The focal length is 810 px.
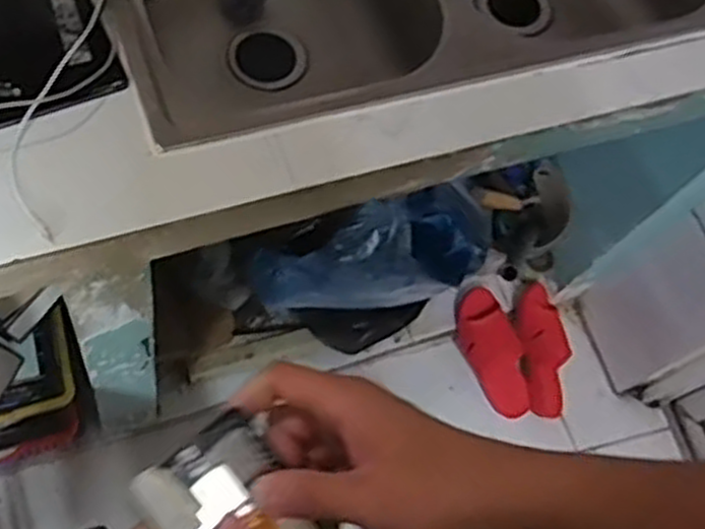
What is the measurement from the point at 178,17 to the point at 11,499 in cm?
86.6

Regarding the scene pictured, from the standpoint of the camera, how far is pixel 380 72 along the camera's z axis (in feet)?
3.459

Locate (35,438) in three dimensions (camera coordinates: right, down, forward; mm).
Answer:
(-459, 253, 1122)

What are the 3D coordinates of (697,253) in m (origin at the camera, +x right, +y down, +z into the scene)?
(0.523, -0.019, 1.353)

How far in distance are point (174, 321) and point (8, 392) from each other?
0.323m

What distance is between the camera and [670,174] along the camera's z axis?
1226 mm

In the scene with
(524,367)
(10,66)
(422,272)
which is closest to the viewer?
(10,66)

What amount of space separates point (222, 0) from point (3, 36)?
0.976 ft

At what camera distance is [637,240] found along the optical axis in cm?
140.0

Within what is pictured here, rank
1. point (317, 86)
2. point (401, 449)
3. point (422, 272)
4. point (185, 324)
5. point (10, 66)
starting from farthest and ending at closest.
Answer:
point (185, 324), point (422, 272), point (317, 86), point (10, 66), point (401, 449)

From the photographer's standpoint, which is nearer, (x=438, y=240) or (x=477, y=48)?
(x=477, y=48)

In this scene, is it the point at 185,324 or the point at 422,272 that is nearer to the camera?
the point at 422,272

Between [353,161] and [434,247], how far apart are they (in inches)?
15.70

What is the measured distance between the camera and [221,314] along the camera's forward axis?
1371mm

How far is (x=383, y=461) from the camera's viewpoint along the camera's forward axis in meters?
0.390

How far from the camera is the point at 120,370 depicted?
107.0 cm

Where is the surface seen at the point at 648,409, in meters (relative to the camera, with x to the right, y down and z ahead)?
(0.527, 0.262, 1.584)

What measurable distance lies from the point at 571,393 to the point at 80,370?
38.82 inches

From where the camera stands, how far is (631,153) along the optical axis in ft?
4.098

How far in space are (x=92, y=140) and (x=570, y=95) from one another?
512 mm

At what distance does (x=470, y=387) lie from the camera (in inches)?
61.43

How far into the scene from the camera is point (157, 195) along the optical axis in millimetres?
769

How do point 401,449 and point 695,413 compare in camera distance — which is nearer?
point 401,449
